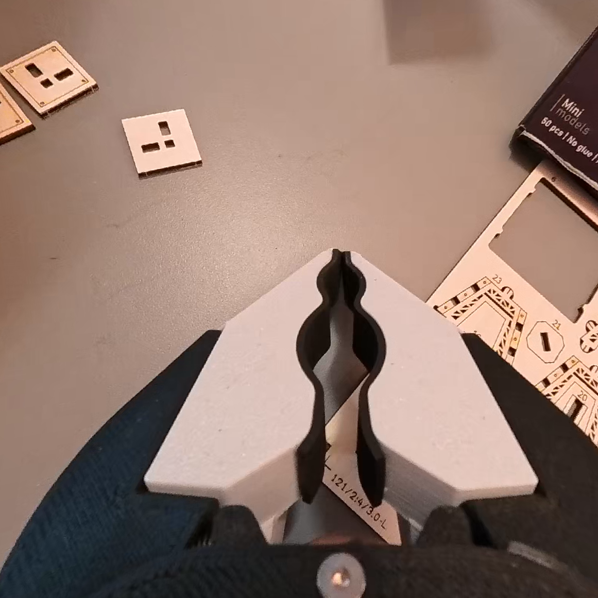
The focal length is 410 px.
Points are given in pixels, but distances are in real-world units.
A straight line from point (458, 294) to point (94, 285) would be 5 inches long.
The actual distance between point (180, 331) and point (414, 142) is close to 5 inches.
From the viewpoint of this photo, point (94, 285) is 6 inches away.
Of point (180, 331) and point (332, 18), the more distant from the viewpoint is point (332, 18).
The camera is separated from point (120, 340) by 6 inches.
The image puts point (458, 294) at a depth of 6 inches.
